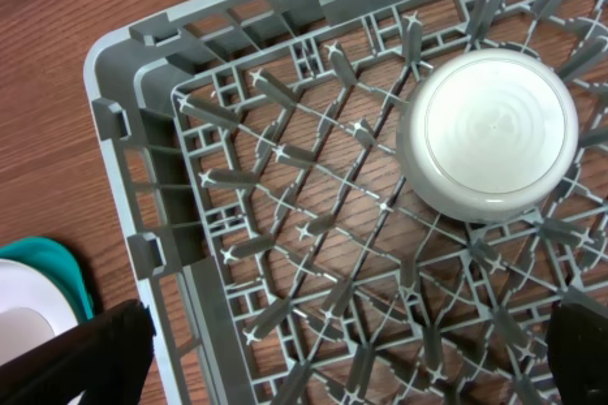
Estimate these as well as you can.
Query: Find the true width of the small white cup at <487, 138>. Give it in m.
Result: 0.111 m
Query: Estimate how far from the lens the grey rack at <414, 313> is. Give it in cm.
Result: 33.4 cm
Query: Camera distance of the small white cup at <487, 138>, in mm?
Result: 252 mm
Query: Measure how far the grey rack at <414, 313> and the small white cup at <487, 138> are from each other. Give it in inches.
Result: 6.3 in
